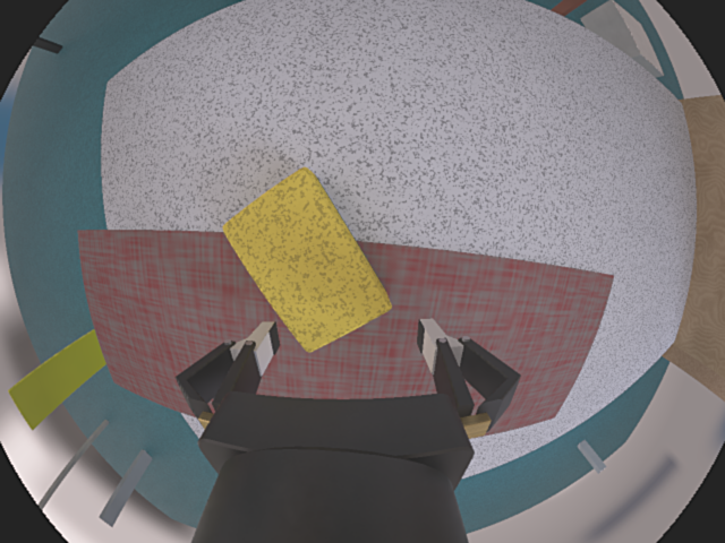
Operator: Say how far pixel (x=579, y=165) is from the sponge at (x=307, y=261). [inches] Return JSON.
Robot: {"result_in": 10.7}
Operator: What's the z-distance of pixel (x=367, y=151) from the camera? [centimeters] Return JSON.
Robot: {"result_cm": 16.3}
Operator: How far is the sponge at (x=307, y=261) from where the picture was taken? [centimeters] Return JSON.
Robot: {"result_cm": 14.7}
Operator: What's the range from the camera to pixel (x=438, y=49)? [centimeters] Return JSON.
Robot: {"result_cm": 14.0}
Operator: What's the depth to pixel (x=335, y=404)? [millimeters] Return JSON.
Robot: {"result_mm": 70}
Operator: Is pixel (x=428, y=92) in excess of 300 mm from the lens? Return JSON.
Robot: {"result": false}
